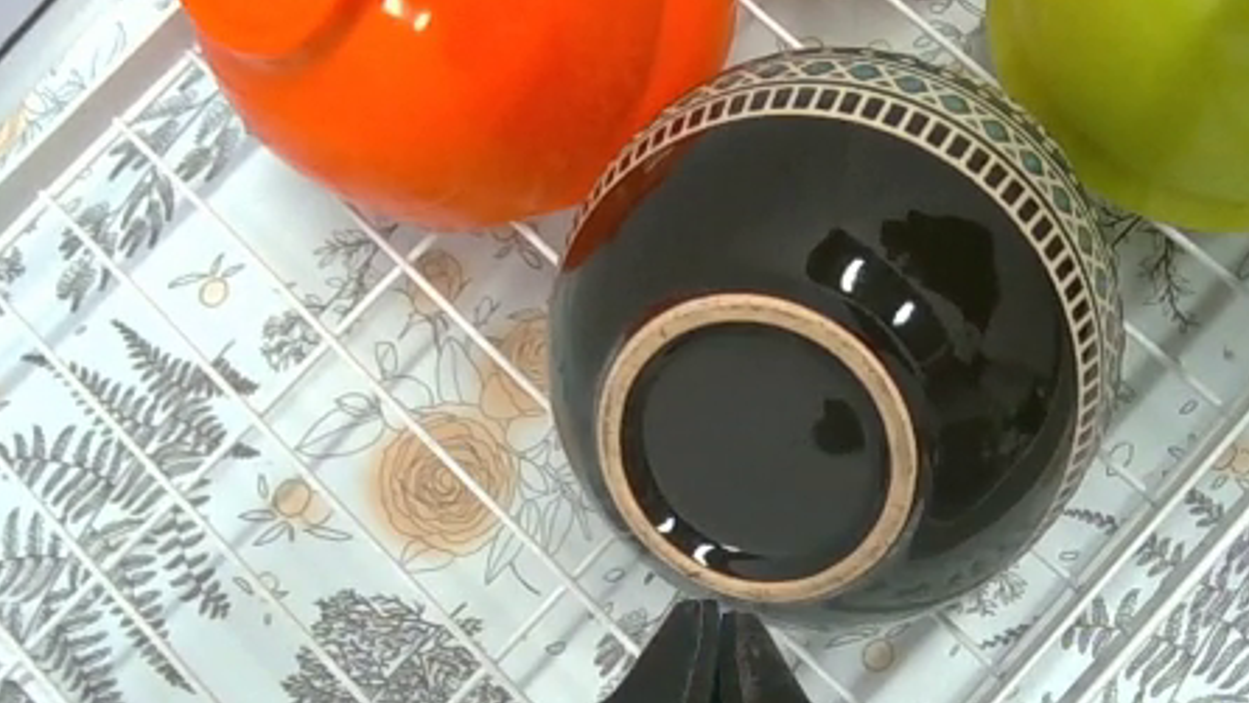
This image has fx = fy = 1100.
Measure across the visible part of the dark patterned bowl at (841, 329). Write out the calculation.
True span: about 9.9 cm
Opposite edges: (572, 242), (1100, 428)
Span in pixels = sqrt((1100 - 572)^2 + (428 - 242)^2) = 560 px
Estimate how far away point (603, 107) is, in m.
0.24
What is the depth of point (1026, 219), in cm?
17.5
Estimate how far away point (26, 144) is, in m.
0.33
